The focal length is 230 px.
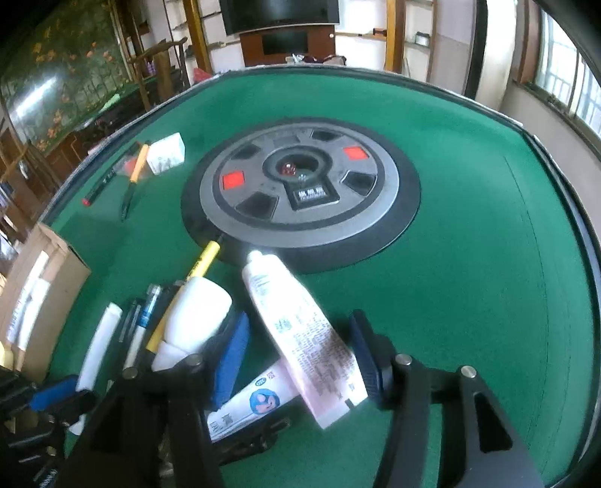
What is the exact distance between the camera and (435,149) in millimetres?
220

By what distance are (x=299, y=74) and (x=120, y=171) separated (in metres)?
0.447

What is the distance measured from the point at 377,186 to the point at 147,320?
206 millimetres

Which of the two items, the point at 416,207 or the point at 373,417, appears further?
the point at 416,207

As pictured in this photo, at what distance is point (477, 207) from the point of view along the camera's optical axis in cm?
16.7

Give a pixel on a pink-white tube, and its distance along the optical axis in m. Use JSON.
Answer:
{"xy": [301, 330], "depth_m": 0.111}

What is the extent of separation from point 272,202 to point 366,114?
21.3 cm

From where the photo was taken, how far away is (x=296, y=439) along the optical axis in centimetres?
9.2

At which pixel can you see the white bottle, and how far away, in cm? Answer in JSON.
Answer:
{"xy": [195, 315], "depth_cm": 10.0}

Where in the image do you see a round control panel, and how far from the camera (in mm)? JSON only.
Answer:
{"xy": [301, 188], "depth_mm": 189}

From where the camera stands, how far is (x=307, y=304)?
0.391ft

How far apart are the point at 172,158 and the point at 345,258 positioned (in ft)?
0.756

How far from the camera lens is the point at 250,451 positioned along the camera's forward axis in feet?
0.270

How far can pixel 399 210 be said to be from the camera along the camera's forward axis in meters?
0.169

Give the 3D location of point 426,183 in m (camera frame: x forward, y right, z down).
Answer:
(0.186, 0.120, -0.067)

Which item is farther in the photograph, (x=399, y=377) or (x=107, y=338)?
(x=107, y=338)

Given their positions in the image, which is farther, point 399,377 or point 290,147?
point 290,147

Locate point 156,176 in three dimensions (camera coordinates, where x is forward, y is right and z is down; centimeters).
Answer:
(23.2, -17.2, -9.6)

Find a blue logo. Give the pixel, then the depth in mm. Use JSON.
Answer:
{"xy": [259, 402], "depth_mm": 98}

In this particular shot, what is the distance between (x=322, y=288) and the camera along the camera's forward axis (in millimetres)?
140

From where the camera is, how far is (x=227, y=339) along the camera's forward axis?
0.089 m
